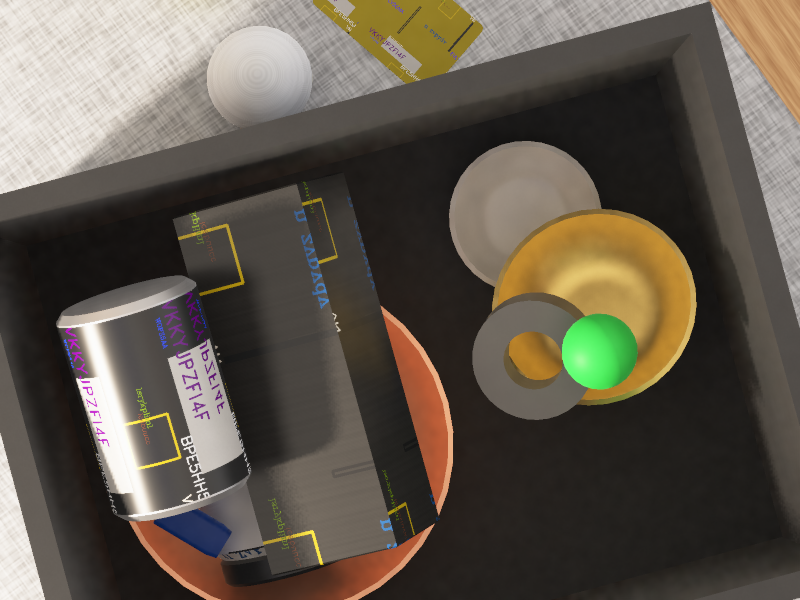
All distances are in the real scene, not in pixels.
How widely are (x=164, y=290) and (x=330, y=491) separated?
0.454ft

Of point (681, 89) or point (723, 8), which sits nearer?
point (681, 89)

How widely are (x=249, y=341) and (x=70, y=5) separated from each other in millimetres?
284

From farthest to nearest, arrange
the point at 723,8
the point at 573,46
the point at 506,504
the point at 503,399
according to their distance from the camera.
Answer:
the point at 723,8, the point at 506,504, the point at 503,399, the point at 573,46

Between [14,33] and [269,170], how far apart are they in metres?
0.187

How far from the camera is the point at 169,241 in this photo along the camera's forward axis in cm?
173.5

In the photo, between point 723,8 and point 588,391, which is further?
point 723,8

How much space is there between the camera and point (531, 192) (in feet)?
5.680

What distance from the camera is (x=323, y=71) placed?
1.740 metres

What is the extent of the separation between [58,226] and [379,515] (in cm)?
25.4

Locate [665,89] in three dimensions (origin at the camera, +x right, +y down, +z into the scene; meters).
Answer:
(0.150, -0.119, 1.707)

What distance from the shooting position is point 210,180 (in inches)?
63.94

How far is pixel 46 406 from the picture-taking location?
1.625 meters

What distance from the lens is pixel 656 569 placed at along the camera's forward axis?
1.730 meters

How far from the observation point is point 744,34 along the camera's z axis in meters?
2.667

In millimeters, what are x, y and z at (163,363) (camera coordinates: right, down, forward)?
(-118, 32, 1511)

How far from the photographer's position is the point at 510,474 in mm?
1732
